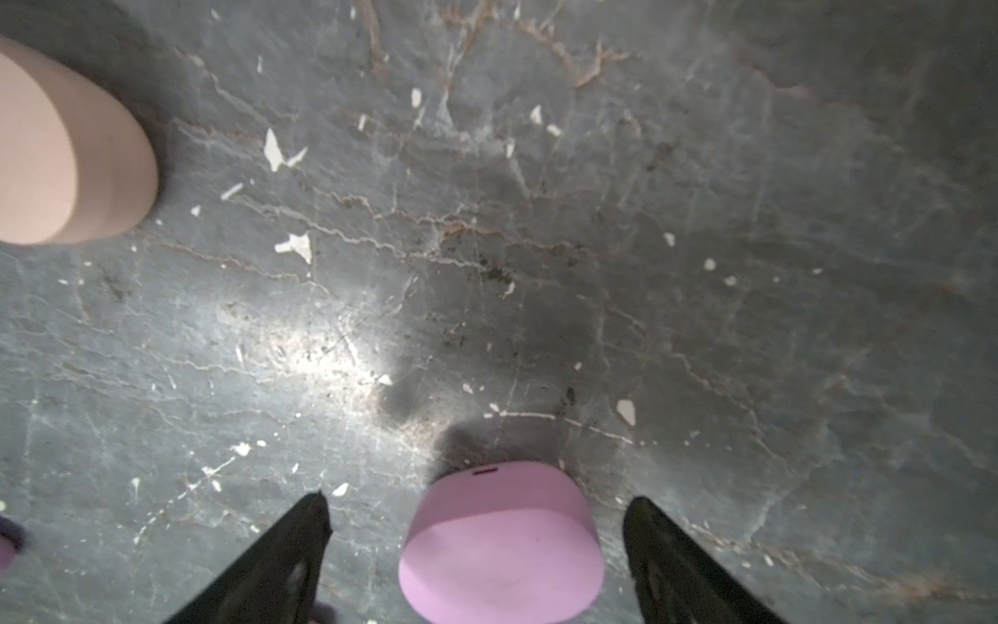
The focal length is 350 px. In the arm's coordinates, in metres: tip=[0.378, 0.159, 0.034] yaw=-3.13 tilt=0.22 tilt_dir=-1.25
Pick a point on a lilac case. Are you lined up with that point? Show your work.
Lilac case: pixel (502, 540)
Going straight down, the gripper lands at: (473, 511)
Gap right in the picture ≈ 0.008 m
Gap up in the picture ≈ -0.007 m
Picture right, in the arm's axes = (cos(yaw), sin(yaw)) = (cos(-3.13), sin(-3.13)) = (-1.000, -0.012)
Picture up, in the arm's axes = (-sin(yaw), cos(yaw)) = (0.012, -1.000)
Move = gap right · picture right + gap up · picture up = 0.008 · (-1.000, -0.012) + (-0.007) · (0.012, -1.000) = (-0.008, 0.007) m
Target = tip + move = (0.378, 0.159) + (-0.008, 0.007) = (0.370, 0.166) m
Distance to move = √((-0.008)² + 0.007²) = 0.011 m
Lined up (within 0.02 m)? 0.011 < 0.02, so yes
